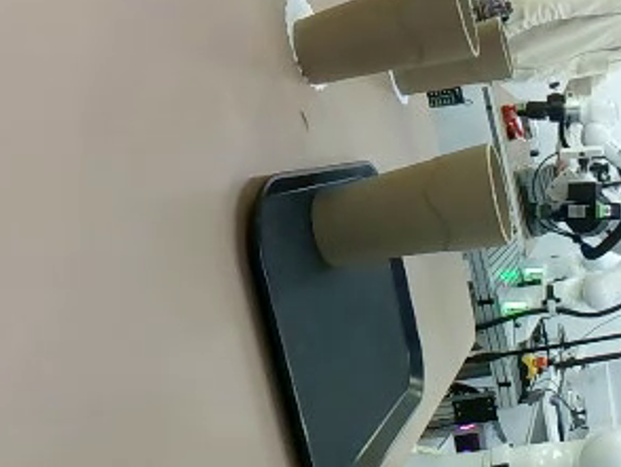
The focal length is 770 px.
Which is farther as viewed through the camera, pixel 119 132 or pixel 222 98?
pixel 222 98

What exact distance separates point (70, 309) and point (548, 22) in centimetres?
238.3

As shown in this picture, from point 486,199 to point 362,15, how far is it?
0.209 metres

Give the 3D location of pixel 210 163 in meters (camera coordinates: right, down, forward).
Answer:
(-0.067, -0.047, 0.510)

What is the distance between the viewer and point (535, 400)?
2.381 m

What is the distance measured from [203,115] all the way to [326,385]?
0.235m

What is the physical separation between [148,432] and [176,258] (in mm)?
109

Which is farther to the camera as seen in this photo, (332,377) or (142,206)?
(332,377)

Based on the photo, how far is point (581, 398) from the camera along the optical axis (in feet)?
8.219

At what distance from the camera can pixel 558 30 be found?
243.1cm

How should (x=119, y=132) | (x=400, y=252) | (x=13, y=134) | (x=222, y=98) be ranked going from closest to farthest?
(x=13, y=134)
(x=119, y=132)
(x=222, y=98)
(x=400, y=252)

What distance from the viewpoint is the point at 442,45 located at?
2.138 ft

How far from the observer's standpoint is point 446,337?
3.467 ft

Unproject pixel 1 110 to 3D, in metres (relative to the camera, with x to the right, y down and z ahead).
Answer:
(-0.141, -0.056, 0.327)

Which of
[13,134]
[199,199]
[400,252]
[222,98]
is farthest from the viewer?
[400,252]

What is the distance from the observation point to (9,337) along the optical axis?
305mm

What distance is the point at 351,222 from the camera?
0.625m

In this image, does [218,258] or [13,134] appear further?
[218,258]

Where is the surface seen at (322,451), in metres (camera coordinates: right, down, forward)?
(0.008, 0.164, 0.563)

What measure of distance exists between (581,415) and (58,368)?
248.1cm

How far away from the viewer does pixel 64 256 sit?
35.0 centimetres

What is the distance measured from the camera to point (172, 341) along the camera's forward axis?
422mm

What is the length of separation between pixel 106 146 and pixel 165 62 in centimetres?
10.2
